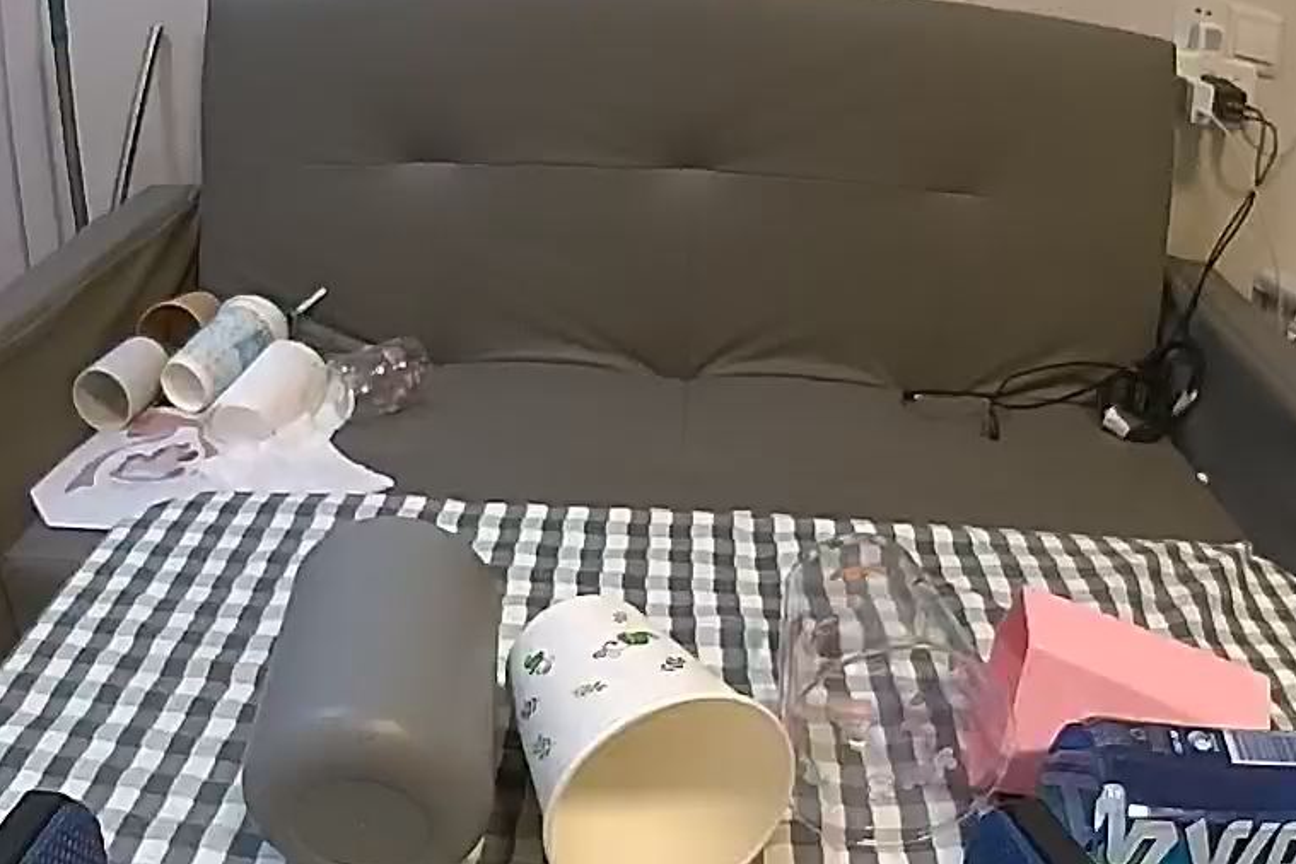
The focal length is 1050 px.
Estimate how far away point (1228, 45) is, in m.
1.02
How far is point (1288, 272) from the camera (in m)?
1.14
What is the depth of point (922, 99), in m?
1.04
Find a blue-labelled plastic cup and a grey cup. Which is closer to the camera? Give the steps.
Blue-labelled plastic cup: at (1238, 849), depth ≈ 21.8 cm
Grey cup: at (374, 706), depth ≈ 26.8 cm
Compare the depths: 21.8 < 26.8
Closer to the camera: blue-labelled plastic cup
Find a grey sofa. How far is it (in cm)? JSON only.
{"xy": [675, 227], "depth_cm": 112.5}
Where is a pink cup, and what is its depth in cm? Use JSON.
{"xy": [1127, 680], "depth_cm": 28.5}
